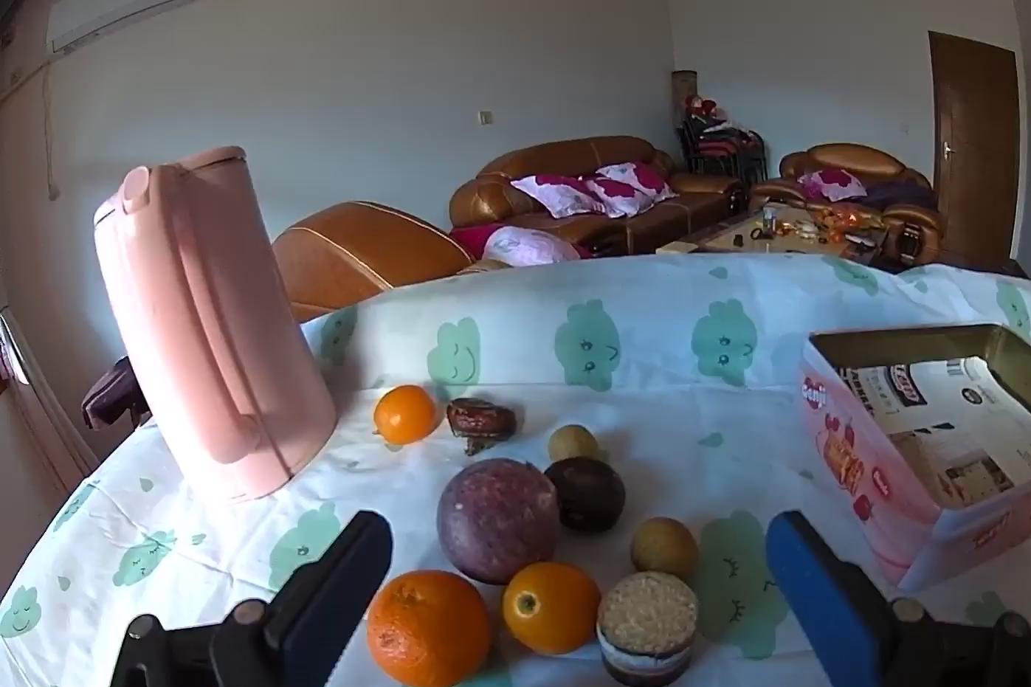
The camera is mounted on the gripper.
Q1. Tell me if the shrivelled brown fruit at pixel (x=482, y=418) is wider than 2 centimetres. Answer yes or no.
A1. Yes.

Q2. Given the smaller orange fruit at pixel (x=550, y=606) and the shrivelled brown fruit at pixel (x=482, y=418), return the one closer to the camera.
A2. The smaller orange fruit.

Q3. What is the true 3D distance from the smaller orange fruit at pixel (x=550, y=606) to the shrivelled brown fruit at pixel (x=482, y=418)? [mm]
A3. Approximately 131 millimetres.

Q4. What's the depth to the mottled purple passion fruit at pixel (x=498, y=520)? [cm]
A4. Approximately 15.6 centimetres.

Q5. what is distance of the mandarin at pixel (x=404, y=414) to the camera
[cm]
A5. Approximately 26.1 centimetres.

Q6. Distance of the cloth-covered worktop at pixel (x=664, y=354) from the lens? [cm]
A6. Approximately 30.0 centimetres.

